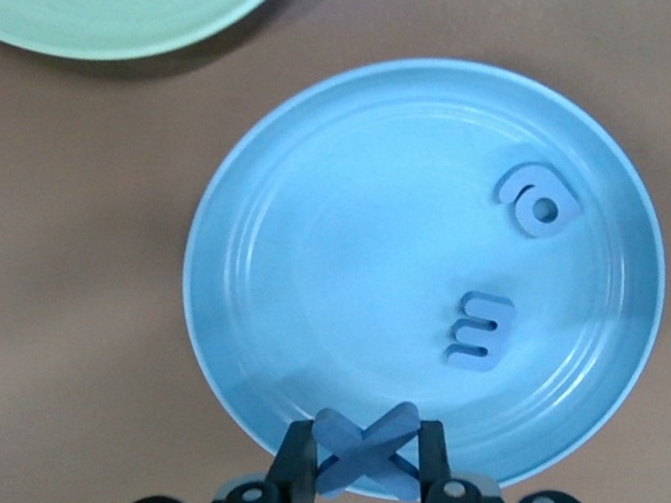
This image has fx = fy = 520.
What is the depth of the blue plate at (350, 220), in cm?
20.9
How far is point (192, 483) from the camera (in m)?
0.274
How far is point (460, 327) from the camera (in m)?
0.233
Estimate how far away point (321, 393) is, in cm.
24.8
